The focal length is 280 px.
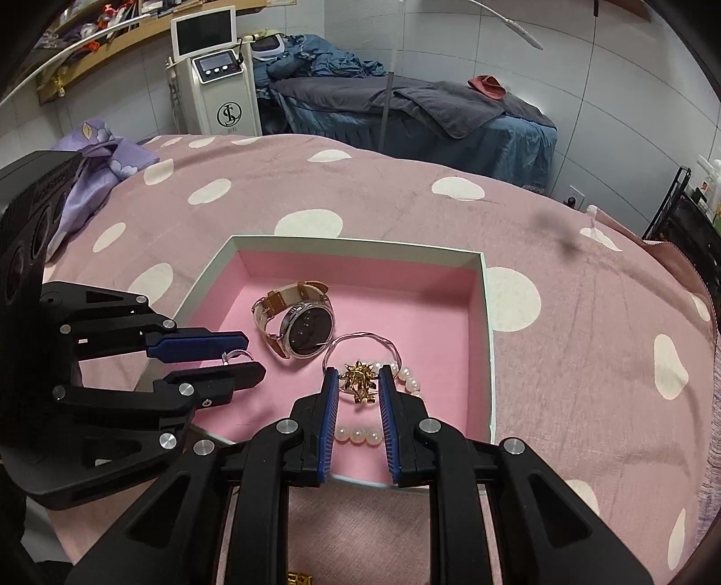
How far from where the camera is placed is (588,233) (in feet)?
0.802

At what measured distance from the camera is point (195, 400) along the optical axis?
3.90 inches

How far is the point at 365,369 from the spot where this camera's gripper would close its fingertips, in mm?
17

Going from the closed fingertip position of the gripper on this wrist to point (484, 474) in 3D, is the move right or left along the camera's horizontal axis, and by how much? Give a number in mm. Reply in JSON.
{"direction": "right", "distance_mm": 35}

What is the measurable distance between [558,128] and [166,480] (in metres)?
1.409

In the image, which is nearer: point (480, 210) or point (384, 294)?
point (384, 294)

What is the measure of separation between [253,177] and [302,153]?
94 mm

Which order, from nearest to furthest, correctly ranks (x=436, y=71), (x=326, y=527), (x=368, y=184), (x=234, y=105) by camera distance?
(x=326, y=527) < (x=368, y=184) < (x=234, y=105) < (x=436, y=71)

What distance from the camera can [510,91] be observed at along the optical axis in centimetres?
85.1

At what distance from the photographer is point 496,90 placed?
55.2cm

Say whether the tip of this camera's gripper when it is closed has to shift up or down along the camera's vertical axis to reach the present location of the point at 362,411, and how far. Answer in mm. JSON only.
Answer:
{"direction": "down", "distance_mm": 29}

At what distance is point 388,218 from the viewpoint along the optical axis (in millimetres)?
281

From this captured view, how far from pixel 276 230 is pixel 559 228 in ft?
1.047

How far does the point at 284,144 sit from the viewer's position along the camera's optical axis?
0.419 metres

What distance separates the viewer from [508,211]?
27.6 cm

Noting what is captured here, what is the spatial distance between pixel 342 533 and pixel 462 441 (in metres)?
0.102

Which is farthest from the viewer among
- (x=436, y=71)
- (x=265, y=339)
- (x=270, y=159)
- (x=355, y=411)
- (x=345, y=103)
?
(x=436, y=71)

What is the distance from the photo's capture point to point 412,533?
10.8 cm

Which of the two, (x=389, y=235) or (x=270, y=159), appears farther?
(x=270, y=159)

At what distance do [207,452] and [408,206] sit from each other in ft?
0.955

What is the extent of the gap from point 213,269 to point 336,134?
105.6 cm

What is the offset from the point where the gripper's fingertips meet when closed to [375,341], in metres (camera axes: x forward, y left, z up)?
(0.063, -0.010, 0.010)

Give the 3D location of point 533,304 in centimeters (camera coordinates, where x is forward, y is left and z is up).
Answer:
(19.6, -14.2, -0.1)

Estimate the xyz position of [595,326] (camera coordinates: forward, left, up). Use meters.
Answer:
(0.170, -0.199, -0.019)

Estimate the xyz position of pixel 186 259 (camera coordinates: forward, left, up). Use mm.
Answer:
(253, 186, 47)

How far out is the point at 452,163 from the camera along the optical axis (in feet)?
2.271

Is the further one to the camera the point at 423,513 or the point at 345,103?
the point at 345,103
